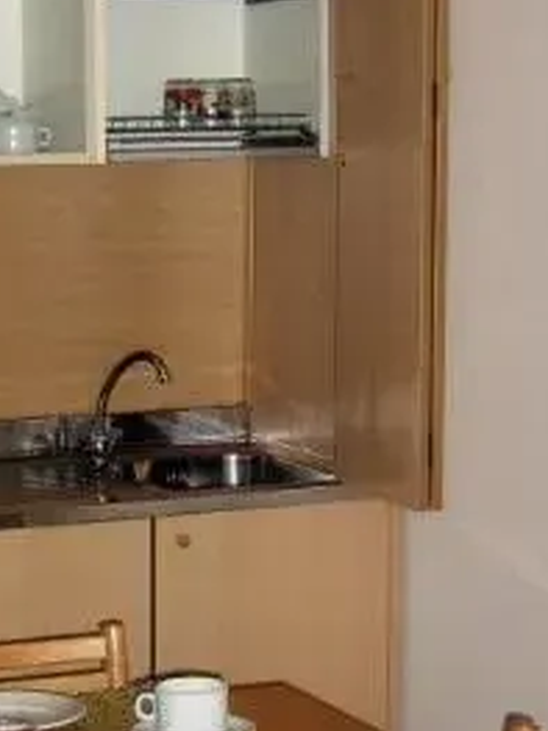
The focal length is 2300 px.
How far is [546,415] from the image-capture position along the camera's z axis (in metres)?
3.54

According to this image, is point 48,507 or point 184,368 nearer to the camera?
point 48,507

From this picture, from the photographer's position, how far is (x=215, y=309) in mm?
4484

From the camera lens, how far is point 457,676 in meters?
3.87

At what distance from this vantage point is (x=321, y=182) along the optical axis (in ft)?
13.6

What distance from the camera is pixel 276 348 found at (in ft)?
14.3

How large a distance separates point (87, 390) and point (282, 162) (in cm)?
57

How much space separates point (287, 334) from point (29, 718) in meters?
1.65

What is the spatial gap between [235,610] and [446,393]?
52 cm

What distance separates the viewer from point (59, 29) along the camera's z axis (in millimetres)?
4046

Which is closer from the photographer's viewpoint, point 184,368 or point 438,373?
point 438,373

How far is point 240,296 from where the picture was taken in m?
4.51

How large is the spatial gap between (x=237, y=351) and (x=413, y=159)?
2.89ft

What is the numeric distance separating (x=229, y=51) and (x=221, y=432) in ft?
2.42

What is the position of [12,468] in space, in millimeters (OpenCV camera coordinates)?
(-487, 191, 4266)

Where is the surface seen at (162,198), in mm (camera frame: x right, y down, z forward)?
(-213, -319, 4410)

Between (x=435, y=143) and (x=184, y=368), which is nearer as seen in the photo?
(x=435, y=143)

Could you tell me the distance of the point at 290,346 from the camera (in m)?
4.31

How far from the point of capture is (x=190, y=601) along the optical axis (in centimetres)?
386

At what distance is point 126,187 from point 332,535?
842 mm

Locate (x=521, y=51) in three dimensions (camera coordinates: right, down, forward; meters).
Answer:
(0.38, -0.48, 3.56)
